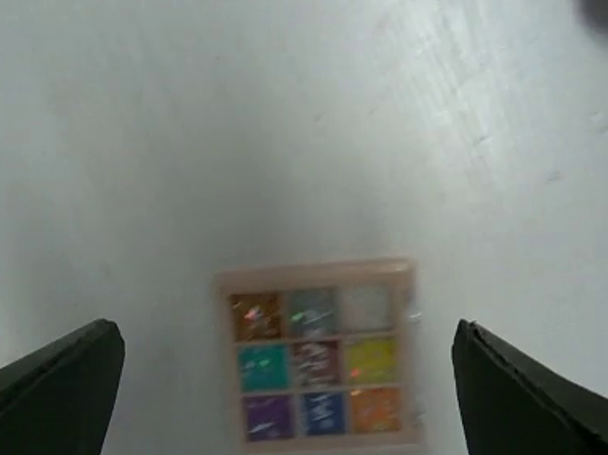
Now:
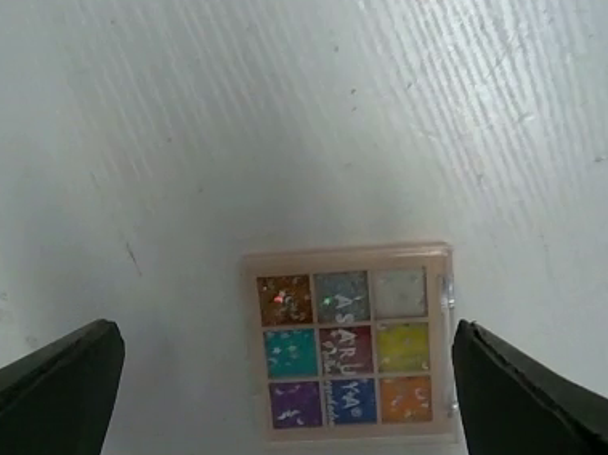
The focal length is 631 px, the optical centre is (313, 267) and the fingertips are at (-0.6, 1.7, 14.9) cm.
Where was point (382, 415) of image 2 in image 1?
[352, 426]
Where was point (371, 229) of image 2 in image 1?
[338, 248]
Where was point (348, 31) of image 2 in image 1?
[313, 60]
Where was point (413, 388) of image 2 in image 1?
[381, 399]
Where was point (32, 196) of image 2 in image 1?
[17, 214]
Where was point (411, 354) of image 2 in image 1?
[378, 367]
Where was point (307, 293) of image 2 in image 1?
[277, 310]
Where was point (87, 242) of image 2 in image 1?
[70, 260]
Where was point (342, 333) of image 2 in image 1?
[312, 347]
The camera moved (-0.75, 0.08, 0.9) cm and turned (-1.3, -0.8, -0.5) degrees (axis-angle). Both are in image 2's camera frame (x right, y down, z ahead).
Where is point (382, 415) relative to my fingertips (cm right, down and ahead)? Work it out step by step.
Match in image 1: (352, 426)
Lens distortion: small
With the camera's turn undone = (352, 426) rotated by (1.3, 0.8, 0.5) degrees = (359, 411)
Disparity in x = 359 - 382 = -23 px
Pixels from centre = 359 - 313 = 46 px
Depth = (focal length × move right - pixels from centre × move ahead) / disparity = (631 × (-0.75) - 46 × 0.9) / (-23) = (-473.25 - 41.4) / (-23) = -514.65 / (-23) = 22.4 cm
Right of the camera = (x - centre x) × depth / focal length = (382 - 313) × 22.4 / 631 = 2.4 cm
Down from the camera = (y - centre y) × depth / focal length = (415 - 267) × 22.4 / 631 = 5.3 cm
From the fingertips = (right, down, depth) - fingertips = (2.4, 5.3, 22.4) - (-0.6, 1.7, 14.9) = (3.0, 3.6, 7.5) cm
Would the fingertips close on that exact spot? no
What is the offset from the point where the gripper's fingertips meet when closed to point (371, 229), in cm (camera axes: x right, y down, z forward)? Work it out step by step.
Match in image 1: (338, 248)
Lens distortion: small
With the camera's turn undone = (338, 248) rotated by (1.3, 0.8, 0.5) degrees = (347, 234)
Disparity in x = 347 - 371 = -24 px
Pixels from centre = 347 - 313 = 34 px
Depth = (focal length × move right - pixels from centre × move ahead) / disparity = (631 × (-0.75) - 34 × 0.9) / (-24) = (-473.25 - 30.6) / (-24) = -503.85 / (-24) = 21.0 cm
Right of the camera = (x - centre x) × depth / focal length = (371 - 313) × 21.0 / 631 = 1.9 cm
Down from the camera = (y - centre y) × depth / focal length = (229 - 267) × 21.0 / 631 = -1.3 cm
From the fingertips = (right, down, depth) - fingertips = (1.9, -1.3, 21.0) - (-0.6, 1.7, 14.9) = (2.5, -3.0, 6.1) cm
Would the fingertips close on that exact spot? no
